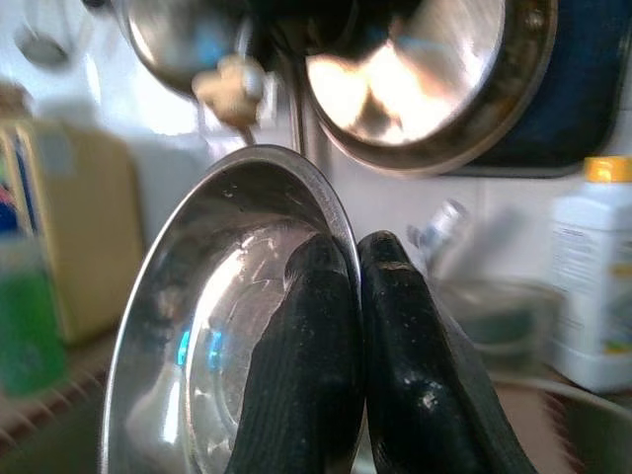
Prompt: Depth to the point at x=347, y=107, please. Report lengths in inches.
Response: 17.2 in

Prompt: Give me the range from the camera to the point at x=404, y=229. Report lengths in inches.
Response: 20.2 in

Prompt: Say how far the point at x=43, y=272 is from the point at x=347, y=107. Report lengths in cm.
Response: 37.2 cm

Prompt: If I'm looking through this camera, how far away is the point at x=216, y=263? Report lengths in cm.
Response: 19.4 cm

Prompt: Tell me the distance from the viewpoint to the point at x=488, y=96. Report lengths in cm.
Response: 36.4 cm

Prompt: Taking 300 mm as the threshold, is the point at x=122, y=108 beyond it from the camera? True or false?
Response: True

